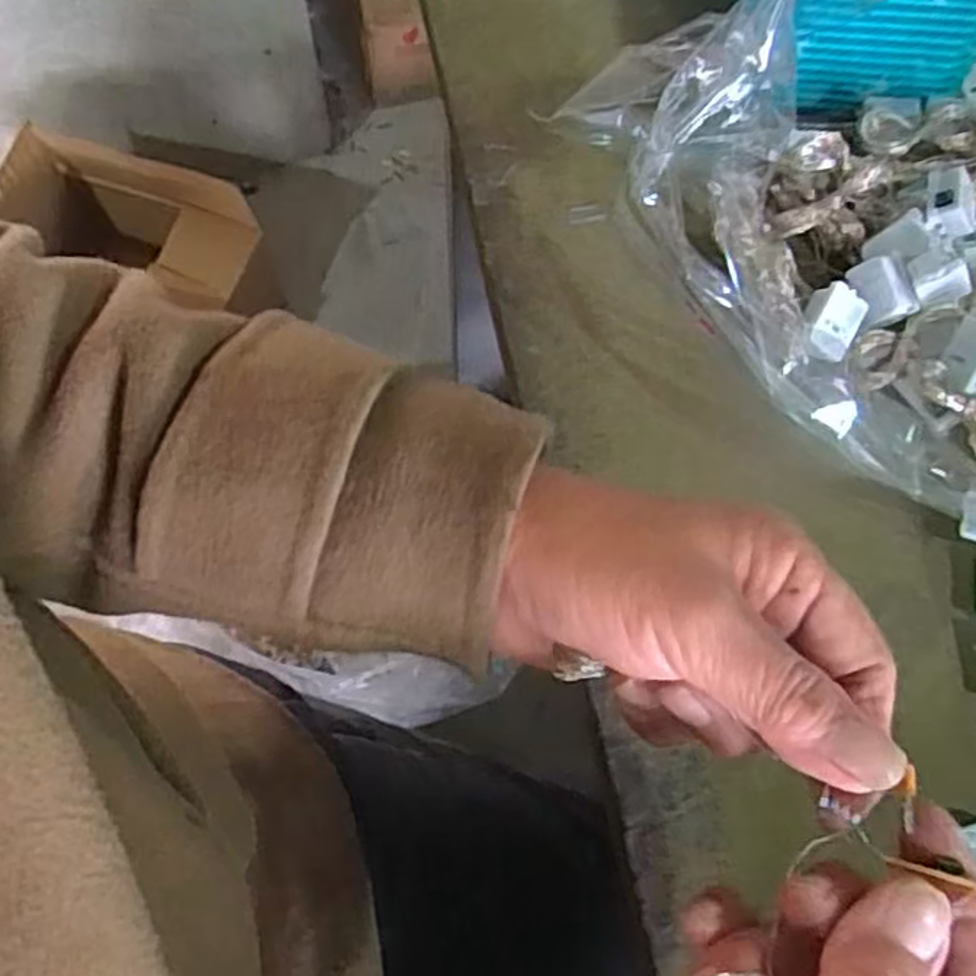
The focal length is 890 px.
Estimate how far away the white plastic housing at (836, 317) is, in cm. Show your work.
Edges: (836, 281), (836, 362)
Physical span ≈ 3.2 cm
Span in the image = 362 - 281 = 81 px
Distance = focal length × physical span / span in the image = 890 × 3.2 / 81 = 35.2 cm
